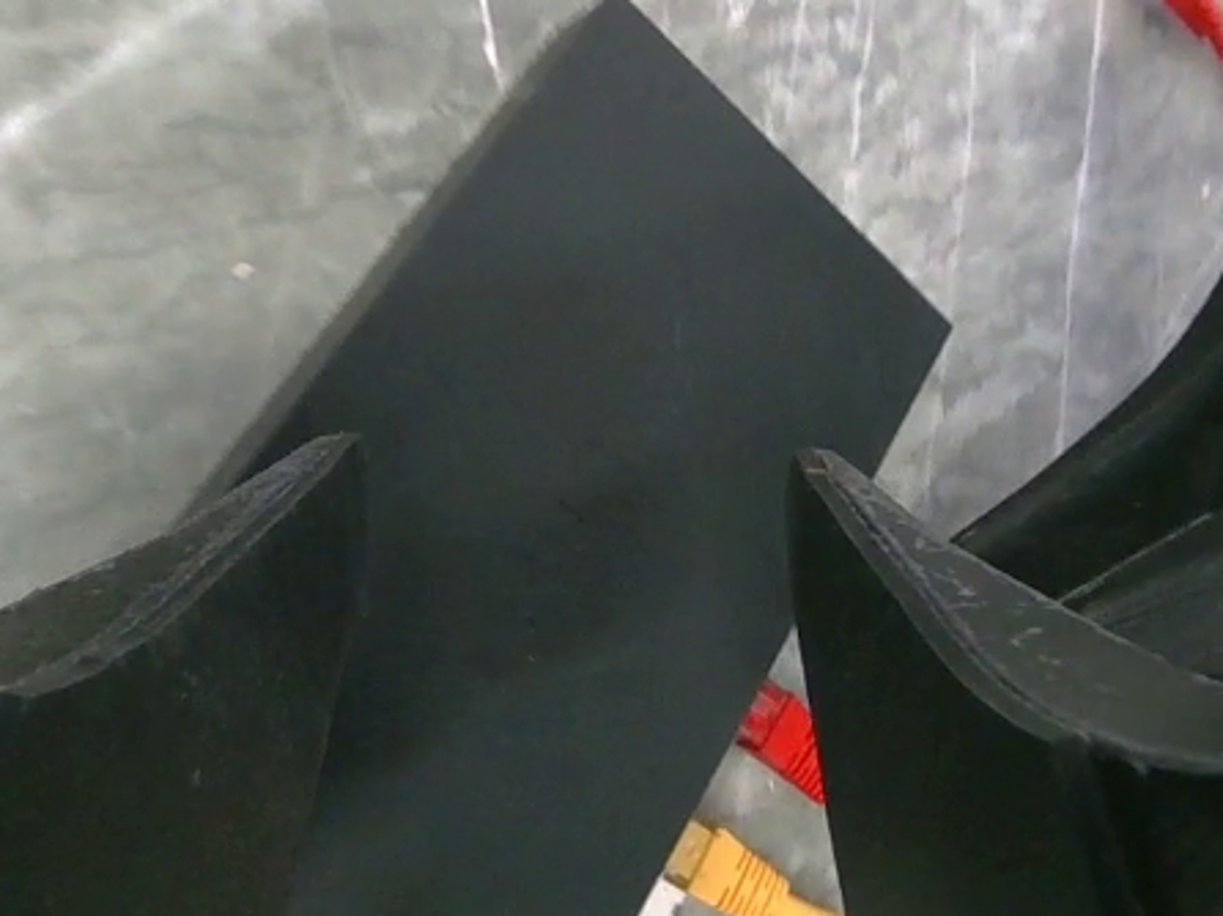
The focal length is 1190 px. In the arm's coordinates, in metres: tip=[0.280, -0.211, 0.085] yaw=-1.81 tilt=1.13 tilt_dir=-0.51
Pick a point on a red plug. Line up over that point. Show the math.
Red plug: at (774, 733)
Where the gripper would land: (434, 480)
Gap right in the picture ≈ 0.081 m
Gap up in the picture ≈ -0.048 m
Picture right, in the arm's axes = (cos(yaw), sin(yaw)) = (cos(-1.81), sin(-1.81)) = (-0.237, -0.972)
Picture up, in the arm's axes = (-sin(yaw), cos(yaw)) = (0.972, -0.237)
Move = gap right · picture right + gap up · picture up = 0.081 · (-0.237, -0.972) + (-0.048) · (0.972, -0.237) = (-0.066, -0.067) m
Target = tip + move = (0.280, -0.211) + (-0.066, -0.067) = (0.214, -0.278) m
Distance to move = √((-0.066)² + (-0.067)²) = 0.094 m
Already lined up (within 0.02 m)? 0.094 ≥ 0.02, so no
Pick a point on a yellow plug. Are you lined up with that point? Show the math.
Yellow plug: at (717, 870)
Where the gripper would land: (434, 480)
Gap right in the picture ≈ 0.068 m
Gap up in the picture ≈ -0.073 m
Picture right, in the arm's axes = (cos(yaw), sin(yaw)) = (cos(-1.81), sin(-1.81)) = (-0.237, -0.972)
Picture up, in the arm's axes = (-sin(yaw), cos(yaw)) = (0.972, -0.237)
Move = gap right · picture right + gap up · picture up = 0.068 · (-0.237, -0.972) + (-0.073) · (0.972, -0.237) = (-0.087, -0.049) m
Target = tip + move = (0.280, -0.211) + (-0.087, -0.049) = (0.193, -0.260) m
Distance to move = √((-0.087)² + (-0.049)²) = 0.100 m
Lined up (within 0.02 m)? 0.100 ≥ 0.02, so no
